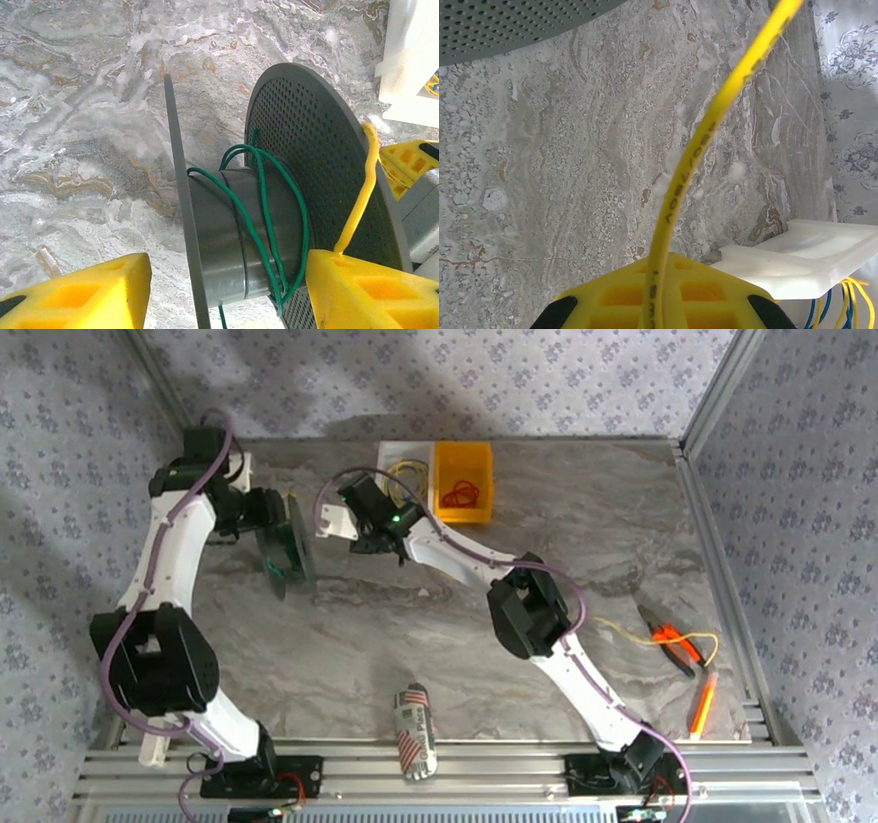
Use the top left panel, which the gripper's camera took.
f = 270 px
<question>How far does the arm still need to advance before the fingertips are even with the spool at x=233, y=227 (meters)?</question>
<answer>0.042</answer>
